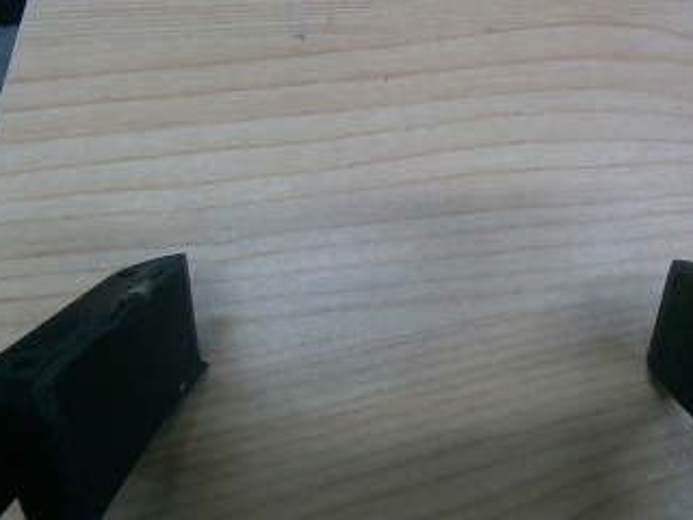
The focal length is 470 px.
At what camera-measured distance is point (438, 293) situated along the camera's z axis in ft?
0.376

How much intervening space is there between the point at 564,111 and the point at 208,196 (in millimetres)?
105

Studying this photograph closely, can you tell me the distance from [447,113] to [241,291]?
77 mm

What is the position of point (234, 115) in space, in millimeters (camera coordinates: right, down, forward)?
(-32, -42, 140)

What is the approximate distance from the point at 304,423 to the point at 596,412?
0.214 feet

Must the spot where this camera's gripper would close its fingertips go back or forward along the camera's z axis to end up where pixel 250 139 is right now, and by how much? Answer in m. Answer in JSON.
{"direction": "forward", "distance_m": 0.024}

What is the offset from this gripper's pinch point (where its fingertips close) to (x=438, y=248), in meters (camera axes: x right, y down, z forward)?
(0.006, -0.011, 0.007)

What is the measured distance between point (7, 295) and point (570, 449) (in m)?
0.138

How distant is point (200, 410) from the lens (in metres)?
0.107

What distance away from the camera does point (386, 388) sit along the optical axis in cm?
10.6

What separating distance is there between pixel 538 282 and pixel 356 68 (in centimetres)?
8.5

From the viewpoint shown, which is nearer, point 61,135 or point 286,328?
point 286,328

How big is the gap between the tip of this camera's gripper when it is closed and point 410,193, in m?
0.029

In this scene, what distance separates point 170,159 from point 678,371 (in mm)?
132

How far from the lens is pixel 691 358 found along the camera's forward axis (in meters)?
0.077

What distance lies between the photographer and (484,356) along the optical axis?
0.353 ft

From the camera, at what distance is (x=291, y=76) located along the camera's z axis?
0.477 ft

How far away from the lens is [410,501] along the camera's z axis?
0.097 m

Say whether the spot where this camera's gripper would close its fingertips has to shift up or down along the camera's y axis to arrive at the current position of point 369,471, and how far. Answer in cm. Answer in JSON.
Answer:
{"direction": "down", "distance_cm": 3.7}

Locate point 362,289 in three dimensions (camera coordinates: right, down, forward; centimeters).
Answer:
(0.4, 0.7, 11.6)

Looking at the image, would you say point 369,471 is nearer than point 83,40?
Yes

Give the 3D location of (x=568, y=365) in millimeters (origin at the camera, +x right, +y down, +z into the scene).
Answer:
(52, 24, 106)

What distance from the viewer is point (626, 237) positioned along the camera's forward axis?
0.117 m

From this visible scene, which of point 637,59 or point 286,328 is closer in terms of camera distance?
point 286,328

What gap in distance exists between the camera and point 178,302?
84mm
